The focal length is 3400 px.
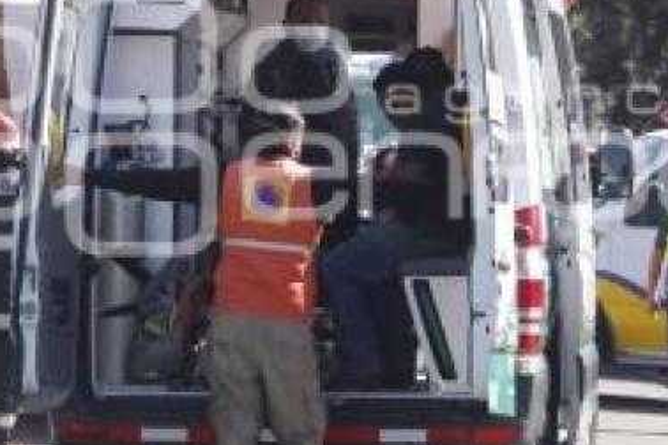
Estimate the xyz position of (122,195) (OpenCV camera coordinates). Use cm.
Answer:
(-85, -11, 1366)

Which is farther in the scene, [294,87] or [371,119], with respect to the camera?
[371,119]

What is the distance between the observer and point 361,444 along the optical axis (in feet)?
43.1

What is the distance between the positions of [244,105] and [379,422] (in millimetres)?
1560

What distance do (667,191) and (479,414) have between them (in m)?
12.5

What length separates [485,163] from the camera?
12.9m

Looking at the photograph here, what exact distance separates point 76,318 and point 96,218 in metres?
0.54

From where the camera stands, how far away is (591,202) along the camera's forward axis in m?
16.7

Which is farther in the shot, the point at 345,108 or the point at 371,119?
the point at 371,119

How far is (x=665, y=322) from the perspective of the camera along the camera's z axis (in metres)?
25.1

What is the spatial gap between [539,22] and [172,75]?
1605 mm

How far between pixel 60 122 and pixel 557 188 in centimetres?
235

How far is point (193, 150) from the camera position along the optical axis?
46.4ft

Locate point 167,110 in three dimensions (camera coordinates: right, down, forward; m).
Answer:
(-0.68, -0.46, 13.94)

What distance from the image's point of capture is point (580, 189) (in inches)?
624

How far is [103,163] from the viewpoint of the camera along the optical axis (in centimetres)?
1354

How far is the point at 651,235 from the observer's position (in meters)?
25.9

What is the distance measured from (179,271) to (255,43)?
5.95ft

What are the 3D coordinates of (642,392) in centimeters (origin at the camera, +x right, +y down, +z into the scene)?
(243, 134, 2673)

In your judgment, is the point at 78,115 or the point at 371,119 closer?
the point at 78,115

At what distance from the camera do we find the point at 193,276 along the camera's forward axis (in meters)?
13.7
